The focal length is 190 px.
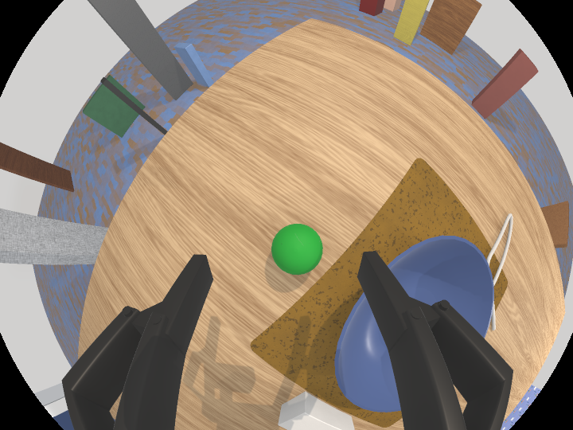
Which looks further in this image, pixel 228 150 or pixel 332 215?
pixel 228 150

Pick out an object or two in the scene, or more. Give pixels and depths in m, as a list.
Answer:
- ball (297, 249): 0.137 m
- bowl (424, 282): 0.156 m
- box (313, 415): 0.118 m

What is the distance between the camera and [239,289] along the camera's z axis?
17.9cm

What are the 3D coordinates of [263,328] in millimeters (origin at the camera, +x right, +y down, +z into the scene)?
(-23, 115, 171)

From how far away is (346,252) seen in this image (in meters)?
0.175

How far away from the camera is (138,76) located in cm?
142.4

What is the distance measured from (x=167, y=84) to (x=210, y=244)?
1.583m

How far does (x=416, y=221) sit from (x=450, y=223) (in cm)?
5.2

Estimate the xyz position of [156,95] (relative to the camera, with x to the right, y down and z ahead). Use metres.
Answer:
(-1.238, -1.140, 1.286)

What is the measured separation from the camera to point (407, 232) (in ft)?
0.560

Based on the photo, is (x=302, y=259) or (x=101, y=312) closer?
(x=302, y=259)

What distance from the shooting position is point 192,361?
0.558ft

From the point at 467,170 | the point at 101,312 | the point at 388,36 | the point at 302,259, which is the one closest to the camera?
the point at 302,259

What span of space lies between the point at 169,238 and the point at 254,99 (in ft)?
0.650

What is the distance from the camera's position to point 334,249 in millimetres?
176

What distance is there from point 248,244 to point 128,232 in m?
0.182

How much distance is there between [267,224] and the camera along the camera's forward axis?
186 millimetres

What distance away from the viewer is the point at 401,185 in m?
0.178
